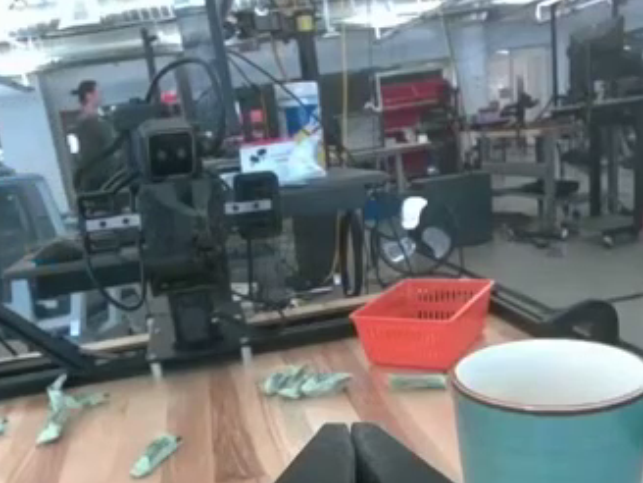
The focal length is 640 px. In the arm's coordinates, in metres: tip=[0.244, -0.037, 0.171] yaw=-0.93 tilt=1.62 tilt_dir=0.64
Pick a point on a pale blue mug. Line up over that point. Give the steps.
Pale blue mug: at (553, 393)
Spot straight below the gripper: below the image
Offset right in the image ≈ 0.103 m
Offset up in the image ≈ 0.174 m
Image right, in the arm's axes = (cos(yaw), sin(yaw)) = (cos(-0.93), sin(-0.93)) = (0.598, -0.802)
Image up, in the arm's axes = (-sin(yaw), cos(yaw)) = (0.802, 0.598)
Move = offset right × image right + offset up × image up = 0.103 × (0.598, -0.802) + 0.174 × (0.802, 0.598) = (0.201, 0.021) m
Goal = tip + move = (0.244, -0.037) + (0.201, 0.021) = (0.445, -0.016) m
Length of the move = √(0.201² + 0.021²) = 0.202 m
Already lined up (within 0.02 m)? 0.202 ≥ 0.02, so no
